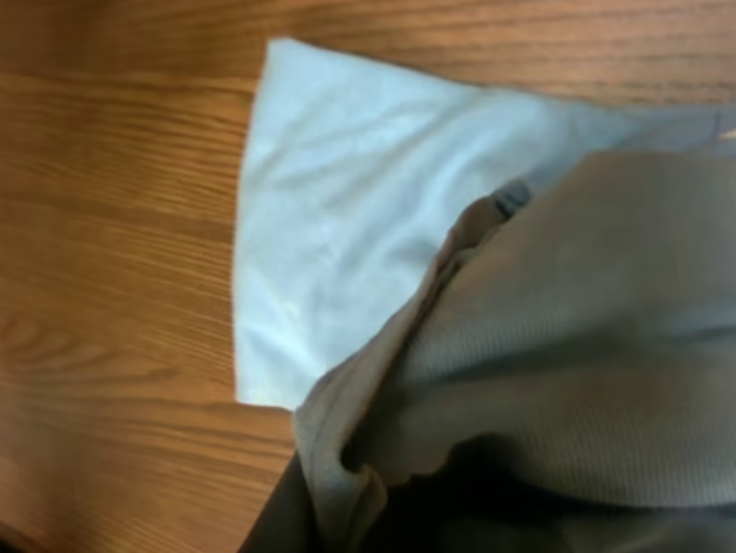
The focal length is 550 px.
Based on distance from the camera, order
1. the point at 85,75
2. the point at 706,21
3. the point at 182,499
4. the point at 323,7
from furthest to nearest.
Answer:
the point at 182,499 → the point at 85,75 → the point at 323,7 → the point at 706,21

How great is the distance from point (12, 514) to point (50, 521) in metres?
0.04

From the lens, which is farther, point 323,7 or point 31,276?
point 31,276

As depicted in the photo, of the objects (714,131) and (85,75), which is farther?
(85,75)

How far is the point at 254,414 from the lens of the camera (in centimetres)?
30.3

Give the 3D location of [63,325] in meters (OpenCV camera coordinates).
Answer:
(-0.199, 0.032, 0.349)

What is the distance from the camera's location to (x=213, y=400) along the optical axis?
31.3cm

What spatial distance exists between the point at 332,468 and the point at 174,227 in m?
0.25

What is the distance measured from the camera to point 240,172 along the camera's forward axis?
0.27m

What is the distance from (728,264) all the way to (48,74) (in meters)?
0.34

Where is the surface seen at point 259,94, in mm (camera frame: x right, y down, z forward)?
(-49, -81, 242)

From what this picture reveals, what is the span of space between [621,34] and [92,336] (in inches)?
12.77

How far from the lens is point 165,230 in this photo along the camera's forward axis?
300mm

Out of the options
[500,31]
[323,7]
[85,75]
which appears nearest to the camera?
[500,31]

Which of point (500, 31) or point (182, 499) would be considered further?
point (182, 499)

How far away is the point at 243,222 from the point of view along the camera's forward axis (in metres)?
0.26

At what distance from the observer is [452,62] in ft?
0.73

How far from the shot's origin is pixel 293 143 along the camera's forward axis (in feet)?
0.77

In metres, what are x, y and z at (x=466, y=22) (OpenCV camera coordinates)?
(0.039, -0.100, 0.219)

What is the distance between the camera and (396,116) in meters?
0.22

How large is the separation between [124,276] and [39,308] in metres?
0.09

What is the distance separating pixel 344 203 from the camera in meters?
0.23

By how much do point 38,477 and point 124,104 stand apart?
286mm
